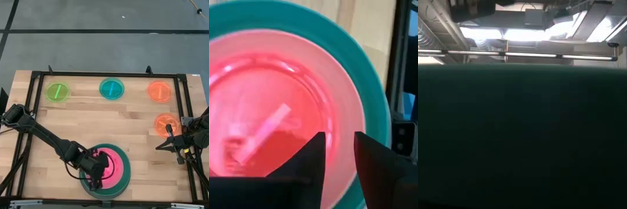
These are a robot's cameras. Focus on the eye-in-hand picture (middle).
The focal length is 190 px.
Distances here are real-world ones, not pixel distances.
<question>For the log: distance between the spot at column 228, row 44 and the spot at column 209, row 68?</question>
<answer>Around 28 millimeters.</answer>
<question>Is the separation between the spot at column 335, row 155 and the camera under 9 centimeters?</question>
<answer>no</answer>
